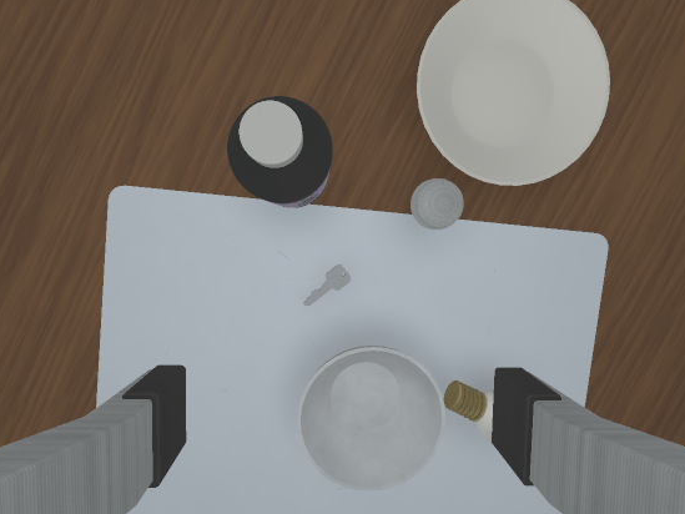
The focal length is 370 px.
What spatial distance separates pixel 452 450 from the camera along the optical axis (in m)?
0.357

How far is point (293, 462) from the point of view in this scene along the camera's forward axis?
34.8 centimetres

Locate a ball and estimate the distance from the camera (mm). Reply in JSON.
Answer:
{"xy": [437, 203], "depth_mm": 289}

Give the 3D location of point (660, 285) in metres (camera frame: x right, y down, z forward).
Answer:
(0.297, 0.025, 0.354)

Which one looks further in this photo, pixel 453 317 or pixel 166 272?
pixel 453 317

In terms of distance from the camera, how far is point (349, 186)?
0.326m

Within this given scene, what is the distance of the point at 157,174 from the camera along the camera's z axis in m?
0.314

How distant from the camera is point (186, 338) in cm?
33.0

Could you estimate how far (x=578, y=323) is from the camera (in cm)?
35.2

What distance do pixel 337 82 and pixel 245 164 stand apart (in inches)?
6.24

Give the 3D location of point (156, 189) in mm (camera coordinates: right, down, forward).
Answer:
(-161, -59, 315)

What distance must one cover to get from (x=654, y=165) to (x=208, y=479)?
19.64 inches

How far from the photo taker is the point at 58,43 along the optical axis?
0.298 m

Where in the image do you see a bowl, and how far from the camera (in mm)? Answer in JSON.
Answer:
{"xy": [371, 418], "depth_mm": 344}

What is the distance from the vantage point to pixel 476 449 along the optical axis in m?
0.359

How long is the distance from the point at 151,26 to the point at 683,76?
0.469m

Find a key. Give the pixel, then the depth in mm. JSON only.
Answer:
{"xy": [331, 283], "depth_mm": 329}

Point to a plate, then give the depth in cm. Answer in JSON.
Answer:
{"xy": [513, 84], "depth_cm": 32.2}

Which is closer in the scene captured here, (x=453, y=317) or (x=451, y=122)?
(x=451, y=122)

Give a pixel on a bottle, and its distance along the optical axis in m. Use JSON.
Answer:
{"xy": [276, 147], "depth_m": 0.176}

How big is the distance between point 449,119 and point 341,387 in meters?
0.256
